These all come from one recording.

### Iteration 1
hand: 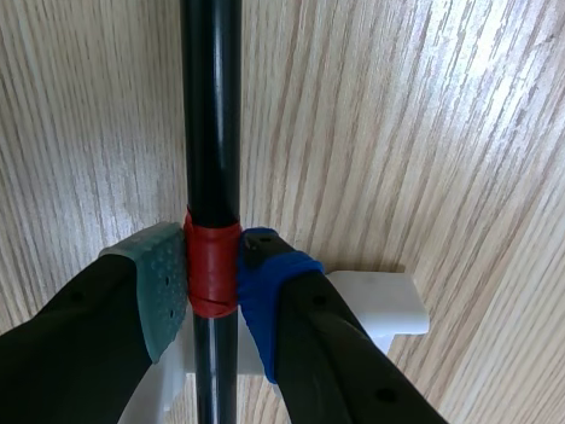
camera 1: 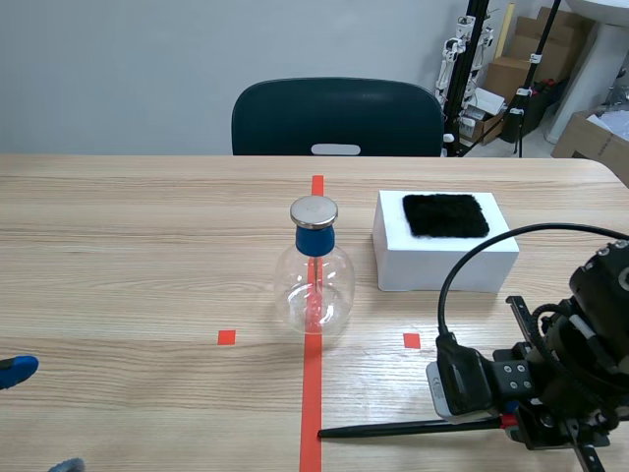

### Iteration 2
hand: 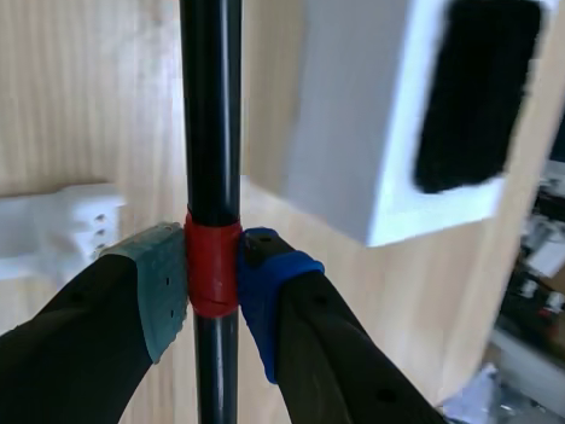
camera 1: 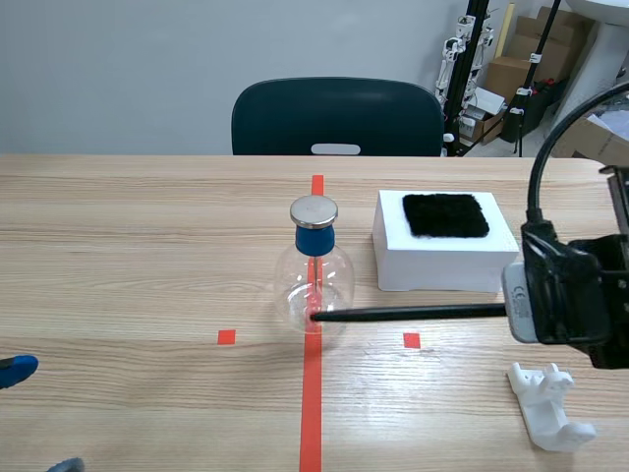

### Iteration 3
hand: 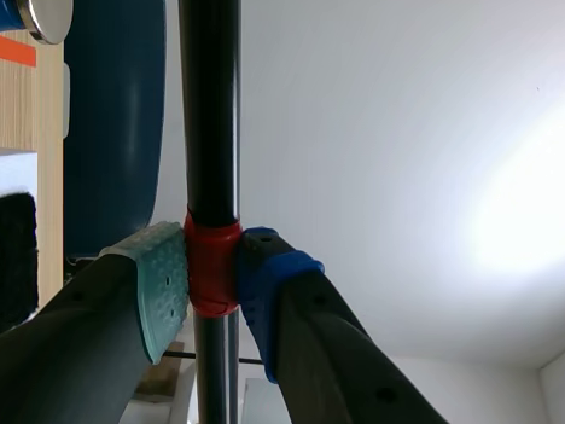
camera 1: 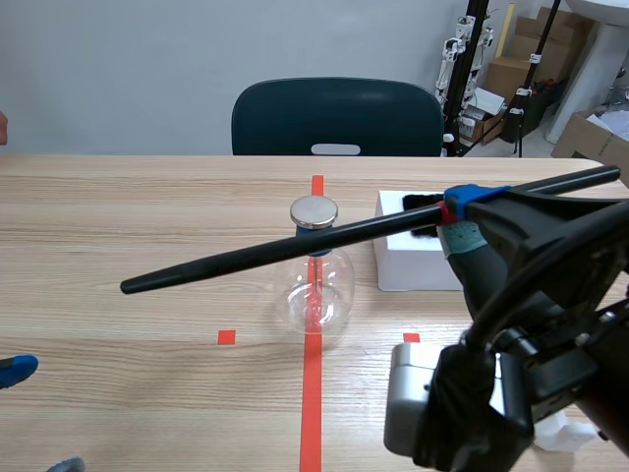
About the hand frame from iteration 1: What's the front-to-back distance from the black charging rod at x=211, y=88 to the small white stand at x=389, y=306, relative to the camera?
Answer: 49 millimetres more distance.
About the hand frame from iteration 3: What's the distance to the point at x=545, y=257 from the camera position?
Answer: 1967 millimetres, roughly.
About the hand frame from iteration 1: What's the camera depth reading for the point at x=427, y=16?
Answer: Estimated at 111 millimetres.
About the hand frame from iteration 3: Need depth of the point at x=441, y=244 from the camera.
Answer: Somewhere near 1920 millimetres.
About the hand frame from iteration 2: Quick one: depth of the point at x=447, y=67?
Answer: Looks like 230 millimetres.
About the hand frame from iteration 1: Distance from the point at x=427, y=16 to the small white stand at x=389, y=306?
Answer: Around 76 millimetres.
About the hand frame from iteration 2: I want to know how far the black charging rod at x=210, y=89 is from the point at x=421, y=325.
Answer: approx 434 millimetres
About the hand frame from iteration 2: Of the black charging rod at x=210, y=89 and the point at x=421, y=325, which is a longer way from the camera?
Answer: The point at x=421, y=325 is further away.
